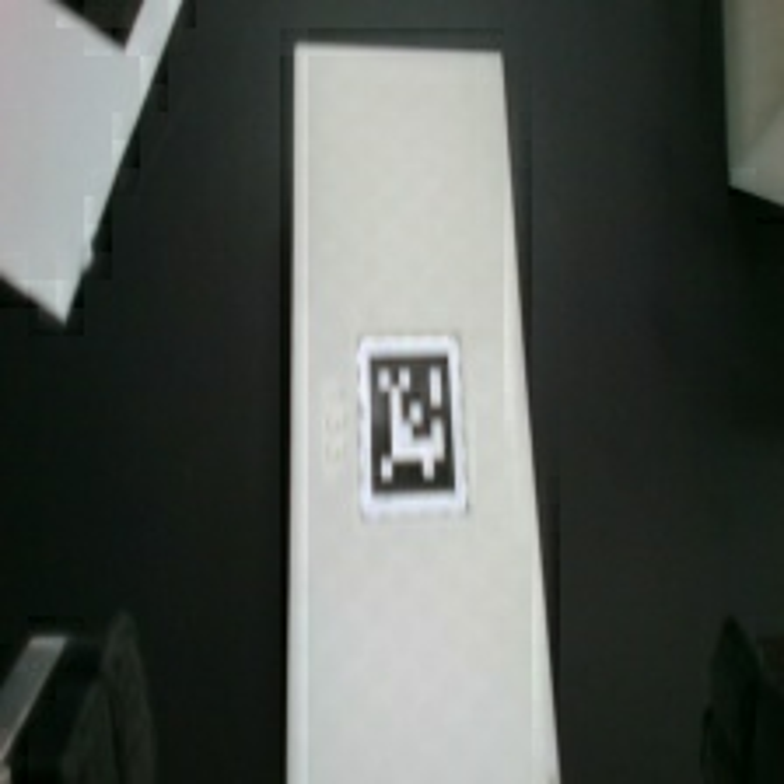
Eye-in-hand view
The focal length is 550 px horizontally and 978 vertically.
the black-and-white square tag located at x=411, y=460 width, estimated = 2.4 cm
